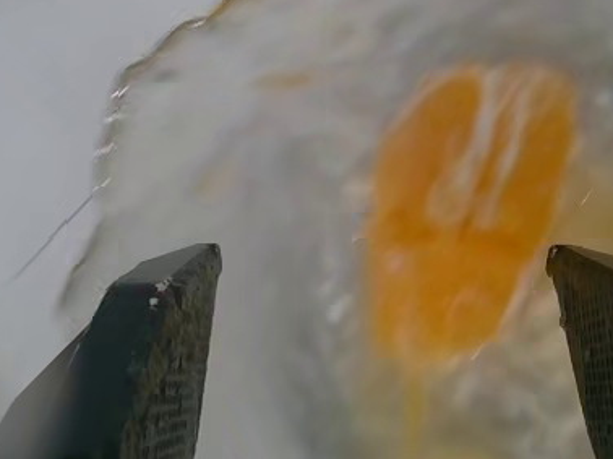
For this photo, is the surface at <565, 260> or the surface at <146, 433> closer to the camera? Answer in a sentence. The nearer one is the surface at <146, 433>.
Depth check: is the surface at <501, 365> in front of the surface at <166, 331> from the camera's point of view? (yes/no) No.
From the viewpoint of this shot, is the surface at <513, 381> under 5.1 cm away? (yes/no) No.
